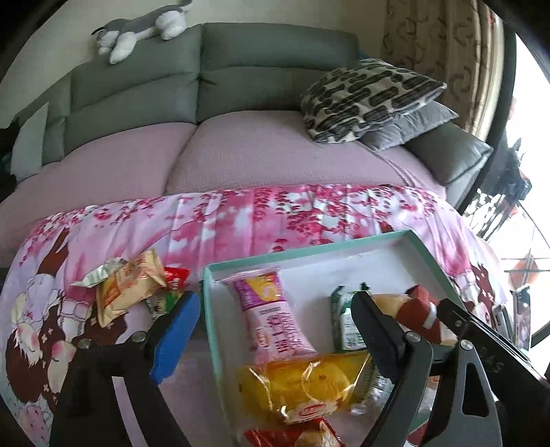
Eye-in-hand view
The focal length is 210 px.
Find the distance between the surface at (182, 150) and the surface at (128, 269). 48.2 cm
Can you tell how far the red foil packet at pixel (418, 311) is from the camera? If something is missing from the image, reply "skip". 16.1 cm
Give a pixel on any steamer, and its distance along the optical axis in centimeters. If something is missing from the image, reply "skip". skip
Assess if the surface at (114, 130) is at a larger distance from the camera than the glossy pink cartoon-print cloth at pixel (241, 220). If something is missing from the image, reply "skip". yes
